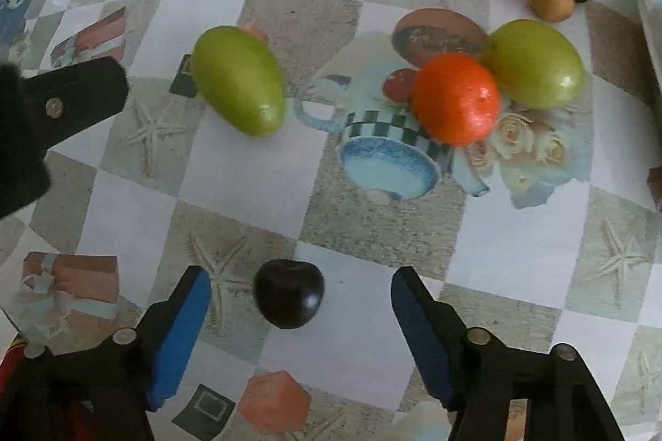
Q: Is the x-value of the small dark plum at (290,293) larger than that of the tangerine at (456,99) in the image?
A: No.
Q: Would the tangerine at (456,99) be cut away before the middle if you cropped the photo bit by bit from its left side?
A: No.
